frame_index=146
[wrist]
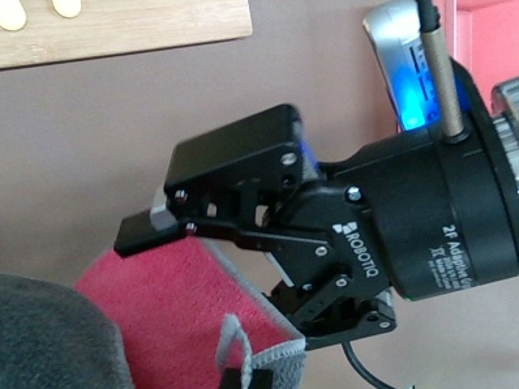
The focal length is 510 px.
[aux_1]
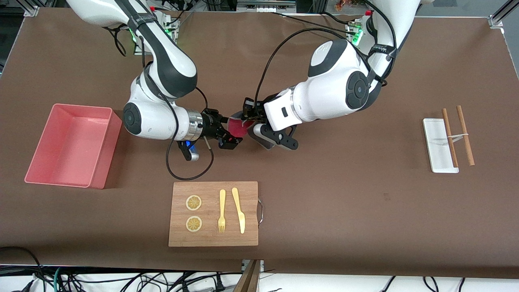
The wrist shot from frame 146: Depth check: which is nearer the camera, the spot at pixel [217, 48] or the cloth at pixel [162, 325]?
the cloth at pixel [162, 325]
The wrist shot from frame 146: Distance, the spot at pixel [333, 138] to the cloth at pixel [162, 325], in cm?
roughly 46.7 cm
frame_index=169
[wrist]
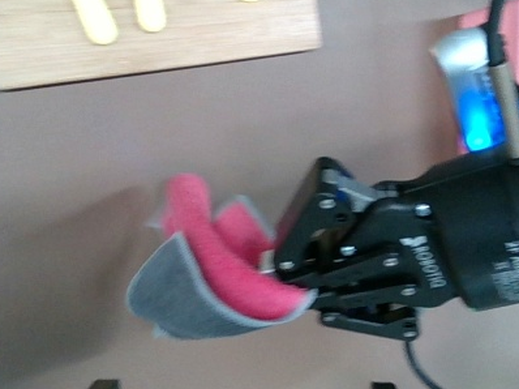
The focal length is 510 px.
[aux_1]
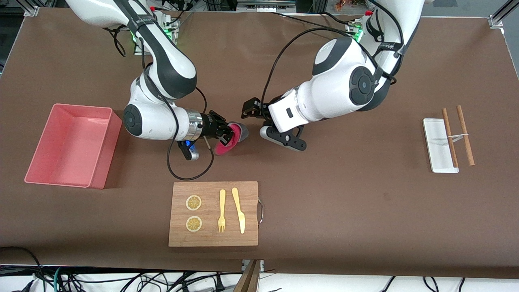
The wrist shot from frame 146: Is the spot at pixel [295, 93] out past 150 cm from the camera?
nope
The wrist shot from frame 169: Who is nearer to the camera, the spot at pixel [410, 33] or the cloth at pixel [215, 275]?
the cloth at pixel [215, 275]
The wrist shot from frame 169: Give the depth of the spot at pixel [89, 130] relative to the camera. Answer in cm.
roughly 43.3 cm
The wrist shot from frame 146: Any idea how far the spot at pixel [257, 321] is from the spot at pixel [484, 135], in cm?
roughly 12.7 cm
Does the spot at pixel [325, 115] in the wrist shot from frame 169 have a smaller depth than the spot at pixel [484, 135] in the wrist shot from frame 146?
nope
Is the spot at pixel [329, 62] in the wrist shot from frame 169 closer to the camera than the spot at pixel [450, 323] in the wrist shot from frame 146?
yep
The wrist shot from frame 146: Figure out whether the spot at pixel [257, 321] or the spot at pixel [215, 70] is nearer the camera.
the spot at pixel [257, 321]
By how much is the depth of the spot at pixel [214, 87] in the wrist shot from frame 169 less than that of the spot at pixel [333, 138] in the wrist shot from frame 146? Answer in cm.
15.4 cm
